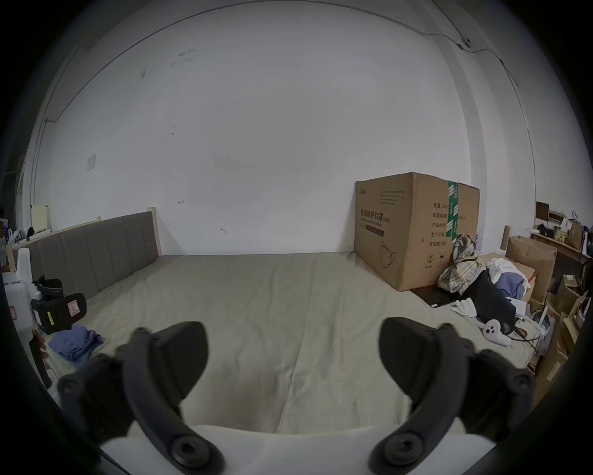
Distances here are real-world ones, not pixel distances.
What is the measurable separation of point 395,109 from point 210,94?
1.427 metres

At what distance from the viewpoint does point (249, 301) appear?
617mm

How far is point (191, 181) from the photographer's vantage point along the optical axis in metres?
1.062

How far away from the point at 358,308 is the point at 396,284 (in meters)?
0.253

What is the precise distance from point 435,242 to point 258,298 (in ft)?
2.570

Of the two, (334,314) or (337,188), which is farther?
(337,188)

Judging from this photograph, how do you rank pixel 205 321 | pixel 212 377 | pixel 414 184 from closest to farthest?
pixel 212 377
pixel 205 321
pixel 414 184

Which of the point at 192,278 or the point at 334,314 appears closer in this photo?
the point at 334,314

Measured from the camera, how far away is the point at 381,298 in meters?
0.612

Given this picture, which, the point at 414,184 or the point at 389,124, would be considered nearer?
the point at 414,184

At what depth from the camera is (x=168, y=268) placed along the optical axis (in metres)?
0.883

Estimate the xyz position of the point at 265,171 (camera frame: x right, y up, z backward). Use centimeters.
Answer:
(-20.4, 43.8, -109.0)

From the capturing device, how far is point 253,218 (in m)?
1.153

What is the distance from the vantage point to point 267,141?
1.044 meters

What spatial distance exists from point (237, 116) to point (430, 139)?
1.569 metres

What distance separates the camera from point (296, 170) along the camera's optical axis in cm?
110.2

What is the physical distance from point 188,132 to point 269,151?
652mm

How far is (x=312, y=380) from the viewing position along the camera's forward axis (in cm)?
29.9

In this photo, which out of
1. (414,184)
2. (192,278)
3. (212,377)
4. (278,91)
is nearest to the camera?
(212,377)

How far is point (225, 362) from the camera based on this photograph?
333 millimetres

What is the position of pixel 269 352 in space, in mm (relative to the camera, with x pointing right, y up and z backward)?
(-69, -291, -382)

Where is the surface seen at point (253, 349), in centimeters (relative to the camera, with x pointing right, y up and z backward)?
(-11.1, -29.0, -38.9)

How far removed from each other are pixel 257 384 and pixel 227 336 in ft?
0.596
